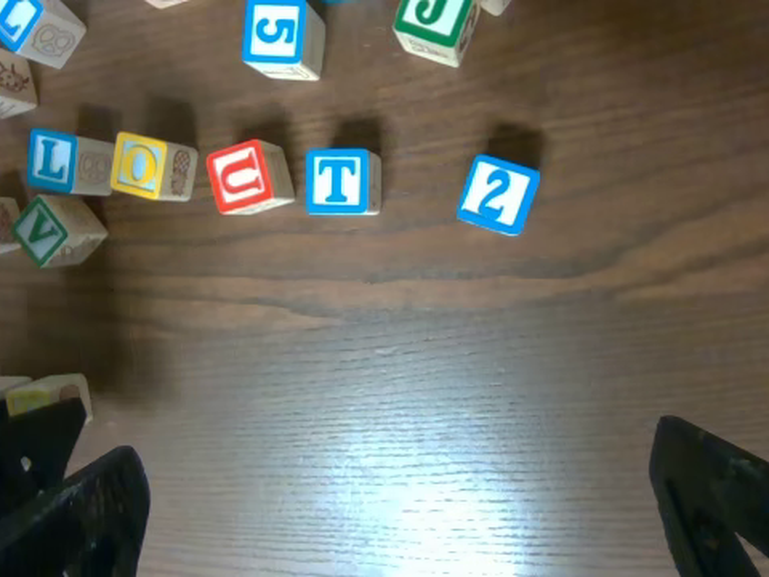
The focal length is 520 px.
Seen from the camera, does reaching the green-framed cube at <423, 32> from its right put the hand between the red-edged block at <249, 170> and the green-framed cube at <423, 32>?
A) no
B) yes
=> A
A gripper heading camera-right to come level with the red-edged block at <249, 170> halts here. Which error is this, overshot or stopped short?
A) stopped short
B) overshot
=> B
